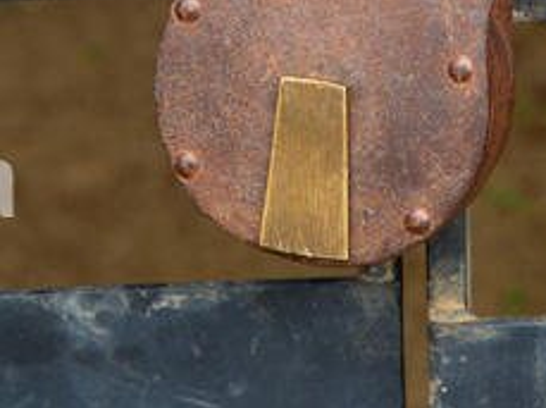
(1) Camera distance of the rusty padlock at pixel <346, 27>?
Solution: 59.6 cm.
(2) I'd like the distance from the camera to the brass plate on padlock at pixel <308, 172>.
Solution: 60.1 cm.
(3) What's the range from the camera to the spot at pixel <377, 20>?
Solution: 59.5 cm.
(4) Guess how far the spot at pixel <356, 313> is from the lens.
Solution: 67.7 cm.
